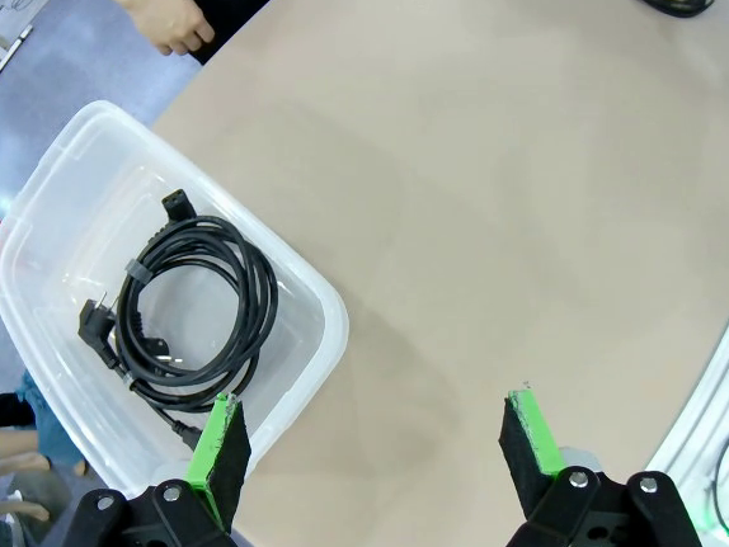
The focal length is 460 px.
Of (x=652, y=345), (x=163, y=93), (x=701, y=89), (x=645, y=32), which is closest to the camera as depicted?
(x=652, y=345)

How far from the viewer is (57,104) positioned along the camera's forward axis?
179.6cm

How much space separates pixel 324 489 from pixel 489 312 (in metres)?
0.200

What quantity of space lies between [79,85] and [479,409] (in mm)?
2290

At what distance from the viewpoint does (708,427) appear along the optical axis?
1.389 feet

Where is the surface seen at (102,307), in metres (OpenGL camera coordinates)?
(-0.244, -0.030, -0.379)

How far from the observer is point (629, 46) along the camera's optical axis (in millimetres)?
393

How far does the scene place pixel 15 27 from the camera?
2.059m

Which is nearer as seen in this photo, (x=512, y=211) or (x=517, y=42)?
(x=512, y=211)

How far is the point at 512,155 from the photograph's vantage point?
38.8 centimetres

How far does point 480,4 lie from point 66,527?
2.004 metres

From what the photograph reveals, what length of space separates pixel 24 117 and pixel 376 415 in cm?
251.6

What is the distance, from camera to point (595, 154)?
375 mm

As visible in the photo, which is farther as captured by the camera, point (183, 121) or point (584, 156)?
point (183, 121)

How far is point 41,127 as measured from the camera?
1.789 m

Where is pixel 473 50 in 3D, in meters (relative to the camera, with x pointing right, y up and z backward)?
(0.109, 0.227, -0.421)

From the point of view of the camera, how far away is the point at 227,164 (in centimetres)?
43.9

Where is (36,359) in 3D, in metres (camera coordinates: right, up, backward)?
(-0.265, -0.067, -0.300)

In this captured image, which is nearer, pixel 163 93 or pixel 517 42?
pixel 517 42

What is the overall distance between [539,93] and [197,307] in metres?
0.377

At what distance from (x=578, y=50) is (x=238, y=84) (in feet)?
1.193

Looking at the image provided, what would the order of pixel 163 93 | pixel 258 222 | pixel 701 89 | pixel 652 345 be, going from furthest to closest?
pixel 163 93 > pixel 701 89 > pixel 652 345 > pixel 258 222

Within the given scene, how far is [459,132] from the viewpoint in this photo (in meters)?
0.402
